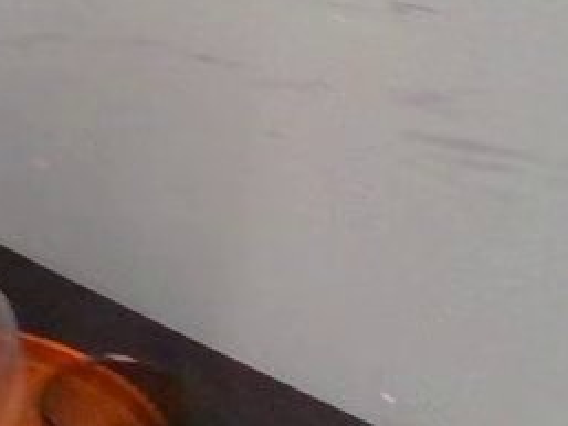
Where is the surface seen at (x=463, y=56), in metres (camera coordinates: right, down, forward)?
(0.081, -0.072, 0.411)

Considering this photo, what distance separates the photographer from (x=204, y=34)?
497 millimetres

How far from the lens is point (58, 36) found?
57.4cm

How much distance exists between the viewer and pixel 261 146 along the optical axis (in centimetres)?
49.2

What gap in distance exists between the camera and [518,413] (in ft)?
1.437

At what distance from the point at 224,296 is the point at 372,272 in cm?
11.0

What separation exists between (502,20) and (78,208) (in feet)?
1.074

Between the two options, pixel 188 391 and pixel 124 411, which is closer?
pixel 124 411

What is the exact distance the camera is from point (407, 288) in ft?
1.502

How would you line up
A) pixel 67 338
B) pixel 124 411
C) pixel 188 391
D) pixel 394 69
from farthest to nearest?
1. pixel 67 338
2. pixel 188 391
3. pixel 394 69
4. pixel 124 411

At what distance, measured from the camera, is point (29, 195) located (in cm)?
63.4

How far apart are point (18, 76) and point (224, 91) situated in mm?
193

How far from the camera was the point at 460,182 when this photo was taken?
42.7 centimetres

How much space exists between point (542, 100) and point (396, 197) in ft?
0.290

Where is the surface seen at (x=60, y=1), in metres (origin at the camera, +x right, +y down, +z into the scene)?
(-0.148, -0.141, 0.564)

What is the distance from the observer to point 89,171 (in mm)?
587

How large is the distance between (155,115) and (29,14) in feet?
0.436

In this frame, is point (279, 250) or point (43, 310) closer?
point (279, 250)

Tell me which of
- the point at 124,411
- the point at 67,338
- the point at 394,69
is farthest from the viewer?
the point at 67,338

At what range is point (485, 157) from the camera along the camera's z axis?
1.365ft

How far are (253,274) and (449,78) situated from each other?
0.172 metres

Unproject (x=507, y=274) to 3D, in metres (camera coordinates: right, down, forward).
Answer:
(0.103, 0.029, 0.425)
